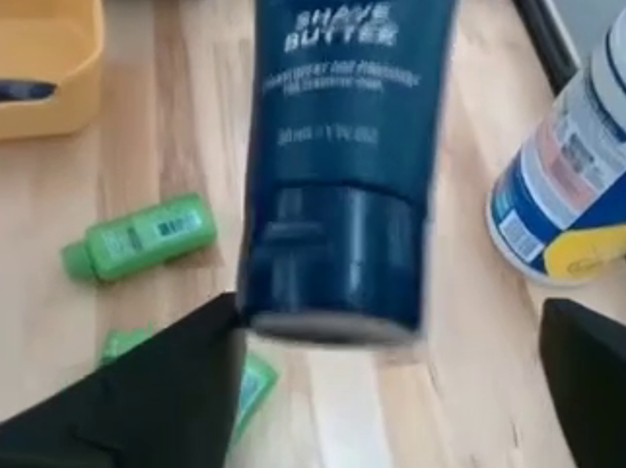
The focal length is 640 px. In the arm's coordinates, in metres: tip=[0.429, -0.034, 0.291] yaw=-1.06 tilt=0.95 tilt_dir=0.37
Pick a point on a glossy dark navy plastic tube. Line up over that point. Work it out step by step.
Glossy dark navy plastic tube: pixel (339, 134)
Going straight down, the gripper lands at: (398, 326)
Offset right in the image ≈ -0.016 m
Offset up in the image ≈ 0.017 m
Image right, in the arm's axes = (cos(yaw), sin(yaw)) = (cos(-1.06), sin(-1.06)) = (0.489, -0.872)
Image up, in the arm's axes = (-sin(yaw), cos(yaw)) = (0.872, 0.489)
Move = offset right × image right + offset up × image up = -0.016 × (0.489, -0.872) + 0.017 × (0.872, 0.489) = (0.007, 0.022) m
New position = tip + move = (0.429, -0.034) + (0.007, 0.022) = (0.436, -0.012) m
Distance to move = √(0.007² + 0.022²) = 0.023 m
Already lined up (within 0.02 m)? 0.023 ≥ 0.02, so no
